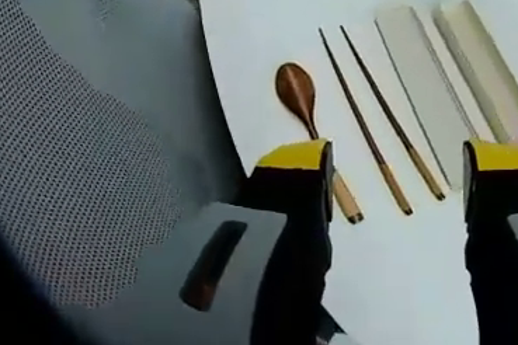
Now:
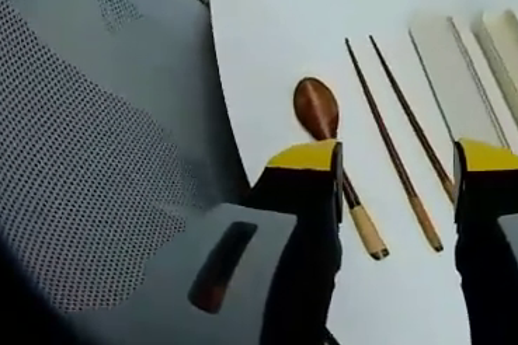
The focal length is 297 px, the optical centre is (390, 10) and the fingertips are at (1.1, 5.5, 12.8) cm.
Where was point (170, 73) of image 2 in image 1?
[164, 70]
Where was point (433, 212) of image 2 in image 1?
[401, 178]
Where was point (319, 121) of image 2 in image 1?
[298, 101]
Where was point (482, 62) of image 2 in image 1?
[442, 47]
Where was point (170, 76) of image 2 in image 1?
[164, 73]
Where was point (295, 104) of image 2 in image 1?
[277, 87]
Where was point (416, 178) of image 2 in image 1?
[384, 148]
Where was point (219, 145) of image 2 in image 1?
[212, 132]
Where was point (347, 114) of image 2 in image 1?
[322, 93]
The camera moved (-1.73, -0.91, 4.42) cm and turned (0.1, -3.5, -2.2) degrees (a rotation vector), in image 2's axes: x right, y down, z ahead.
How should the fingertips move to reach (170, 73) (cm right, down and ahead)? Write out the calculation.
Match in image 1: (164, 70)
Lens distortion: too large to triangulate
Estimated depth ≈ 23.1 cm
Right of the camera ≈ -21.9 cm
Down from the camera ≈ 6.3 cm
Offset = (right, down, depth) - fingertips = (-21.9, 6.3, 23.1) - (1.1, 5.5, 12.8) = (-23.0, 0.8, 10.3) cm
Would closing now pinch that exact spot? no
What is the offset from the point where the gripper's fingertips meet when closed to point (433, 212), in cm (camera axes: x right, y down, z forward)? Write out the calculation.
Match in image 1: (401, 178)
Lens distortion: too large to triangulate
Estimated depth ≈ 22.2 cm
Right of the camera ≈ 3.9 cm
Down from the camera ≈ 18.4 cm
Offset = (right, down, depth) - fingertips = (3.9, 18.4, 22.2) - (1.1, 5.5, 12.8) = (2.8, 12.9, 9.4) cm
Would closing now pinch that exact spot? no
